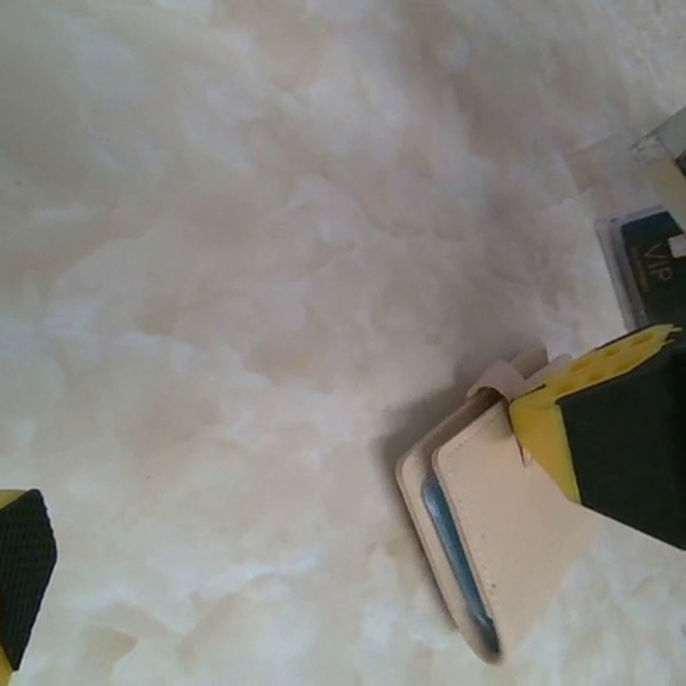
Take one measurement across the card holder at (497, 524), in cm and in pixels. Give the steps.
True size ≈ 8.7 cm
Opposite edges: (473, 386), (517, 641)
Size in pixels = √((517 − 473)² + (641 − 386)²) = 259 px
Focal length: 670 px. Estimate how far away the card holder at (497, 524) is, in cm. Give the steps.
Depth = focal length × true size ÷ size in pixels = 670 × 8.7 ÷ 259 = 22.5 cm
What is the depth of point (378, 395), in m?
0.232
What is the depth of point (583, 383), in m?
0.210
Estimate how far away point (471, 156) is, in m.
0.295
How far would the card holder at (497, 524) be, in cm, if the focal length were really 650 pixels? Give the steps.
Depth = focal length × true size ÷ size in pixels = 650 × 8.7 ÷ 259 = 21.8 cm
